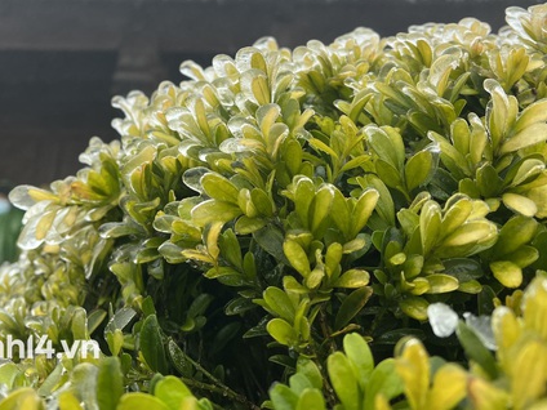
Input: Along the viewing direction, how far away is the green leaf at (152, 344)?
Output: 30.4 centimetres
Input: Looking at this photo, what's the depth of the spot at (254, 177)?
Output: 30.8 centimetres
Input: Quick one: depth of the spot at (423, 165)?
Output: 30.6 centimetres
Input: please estimate depth for the spot at (262, 197)
Output: 30.4 centimetres
Input: For this image, determine the depth of the spot at (98, 212).
Output: 34.3 centimetres
Input: Measure how far the spot at (98, 212) and the green leaf at (152, 344) are from each other.
Output: 6.5 centimetres
